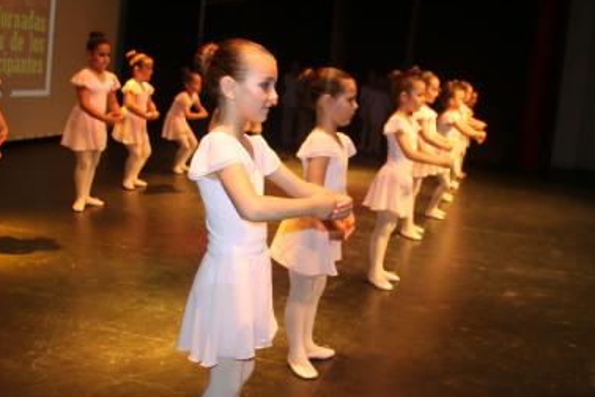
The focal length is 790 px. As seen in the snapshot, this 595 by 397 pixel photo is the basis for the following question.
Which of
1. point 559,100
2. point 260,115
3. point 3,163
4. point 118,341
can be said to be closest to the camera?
point 260,115

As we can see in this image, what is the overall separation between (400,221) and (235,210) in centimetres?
464

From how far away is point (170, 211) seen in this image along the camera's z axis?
6.50 m

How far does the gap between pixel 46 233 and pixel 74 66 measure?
5485mm

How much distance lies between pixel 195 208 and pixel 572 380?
13.0 ft

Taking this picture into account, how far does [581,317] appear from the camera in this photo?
446 cm

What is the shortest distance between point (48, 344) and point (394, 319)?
1.72 meters

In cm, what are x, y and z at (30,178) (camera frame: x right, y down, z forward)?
(-244, -18, 750)

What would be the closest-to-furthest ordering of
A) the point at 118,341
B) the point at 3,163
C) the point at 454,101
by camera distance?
the point at 118,341 → the point at 454,101 → the point at 3,163

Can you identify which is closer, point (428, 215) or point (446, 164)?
point (446, 164)

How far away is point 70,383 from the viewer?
3.09 meters

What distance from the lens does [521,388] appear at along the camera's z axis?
11.0ft

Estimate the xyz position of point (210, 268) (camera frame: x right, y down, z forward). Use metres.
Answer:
(-0.24, 0.19, 2.21)

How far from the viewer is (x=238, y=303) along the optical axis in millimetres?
2179

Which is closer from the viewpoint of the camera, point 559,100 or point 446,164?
point 446,164

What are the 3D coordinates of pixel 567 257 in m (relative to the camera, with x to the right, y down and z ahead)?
(2.09, 0.46, 6.01)

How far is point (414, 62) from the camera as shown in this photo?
13.1 metres

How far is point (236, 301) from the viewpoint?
2179 millimetres

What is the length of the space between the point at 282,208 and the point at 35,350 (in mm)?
1828

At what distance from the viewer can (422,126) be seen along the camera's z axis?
5751 mm

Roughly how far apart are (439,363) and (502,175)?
323 inches

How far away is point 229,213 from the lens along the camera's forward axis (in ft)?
7.16

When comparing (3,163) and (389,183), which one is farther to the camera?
(3,163)
